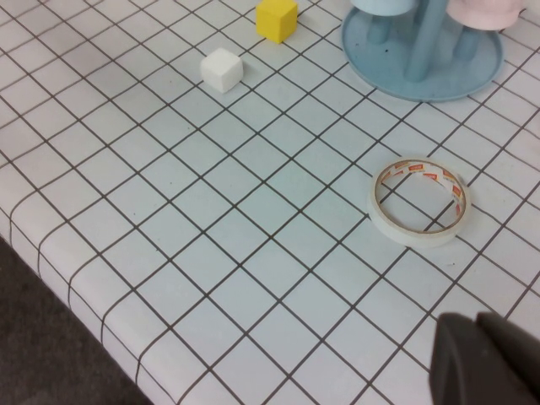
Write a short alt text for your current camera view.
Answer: A roll of tape, two small blocks and a blue stand on a white surface with a grid of dark lines.
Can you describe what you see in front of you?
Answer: I see a white surface with a dark grid pattern, holding a roll of tape, a yellow block, a white block and a blue stand with a round base, with a dark gripper at the bottom right.
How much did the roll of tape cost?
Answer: I can't tell from the photo what the tape cost.
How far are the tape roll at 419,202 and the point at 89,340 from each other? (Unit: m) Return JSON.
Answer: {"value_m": 0.998}
